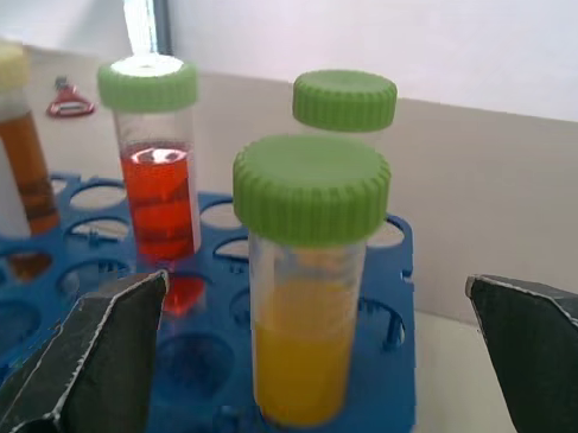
Depth reading at the spot at x=256, y=185? Report lengths in inches.

Approximately 3.4 inches

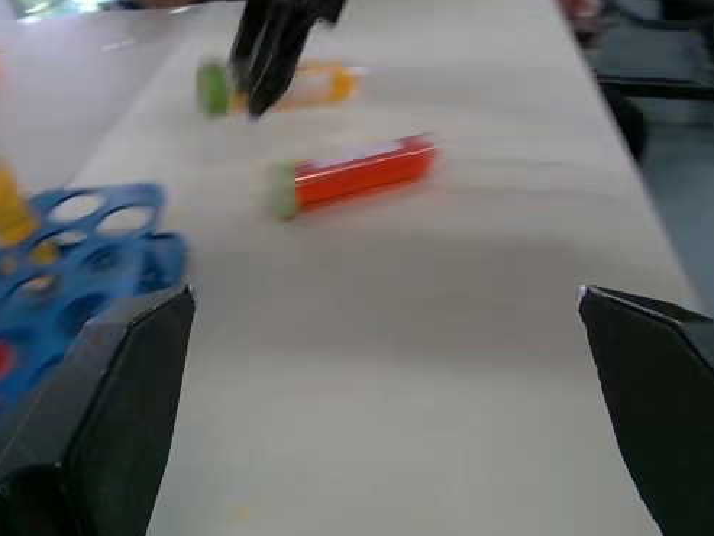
Depth reading at the spot at x=174, y=328? Report lengths in inches.

Approximately 3.6 inches

